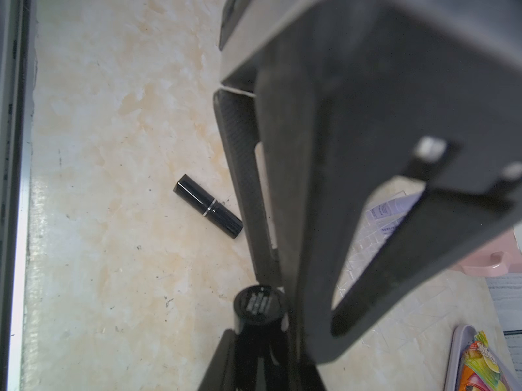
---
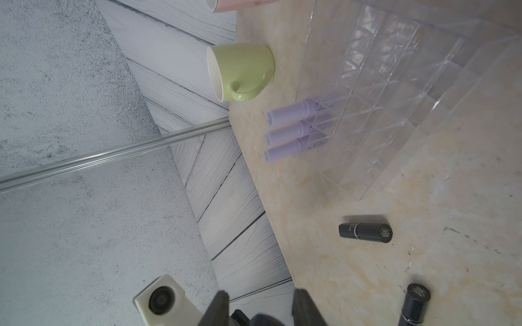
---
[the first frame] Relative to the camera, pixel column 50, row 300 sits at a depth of 155 millimeters.
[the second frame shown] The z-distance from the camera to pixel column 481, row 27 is 131 millimeters.
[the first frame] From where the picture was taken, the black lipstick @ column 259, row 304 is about 77 millimeters away.
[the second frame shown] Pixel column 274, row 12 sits 323 millimeters from the camera.
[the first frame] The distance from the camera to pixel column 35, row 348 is 145 millimeters.
